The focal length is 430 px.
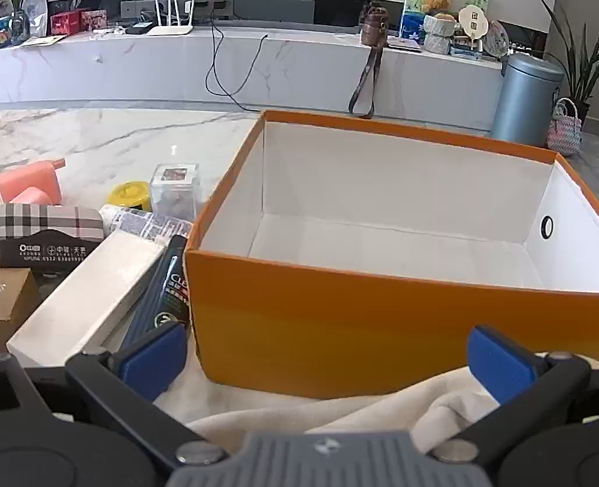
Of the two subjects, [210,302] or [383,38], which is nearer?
[210,302]

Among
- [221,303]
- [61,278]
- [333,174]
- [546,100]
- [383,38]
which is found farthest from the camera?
[383,38]

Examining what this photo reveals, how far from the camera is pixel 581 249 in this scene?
1.053 feet

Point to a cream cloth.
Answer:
(336, 402)

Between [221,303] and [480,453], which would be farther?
[221,303]

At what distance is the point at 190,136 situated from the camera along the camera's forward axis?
627 mm

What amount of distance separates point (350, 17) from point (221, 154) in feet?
5.406

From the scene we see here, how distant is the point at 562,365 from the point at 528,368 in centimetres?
1.4

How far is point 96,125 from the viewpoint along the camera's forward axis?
651mm

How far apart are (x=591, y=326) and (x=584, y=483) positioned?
0.761 ft

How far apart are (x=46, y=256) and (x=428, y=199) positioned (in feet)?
1.205

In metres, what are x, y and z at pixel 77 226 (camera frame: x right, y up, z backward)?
(-0.204, 0.014, -0.364)

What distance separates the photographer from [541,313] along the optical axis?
222 mm

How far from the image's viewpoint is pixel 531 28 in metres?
1.746

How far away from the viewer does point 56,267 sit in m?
0.342

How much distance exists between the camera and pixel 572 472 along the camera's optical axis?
4.6 cm

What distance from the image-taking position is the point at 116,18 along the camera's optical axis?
189.5 centimetres

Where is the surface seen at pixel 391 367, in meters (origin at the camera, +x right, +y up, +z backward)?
(0.057, -0.078, -0.263)
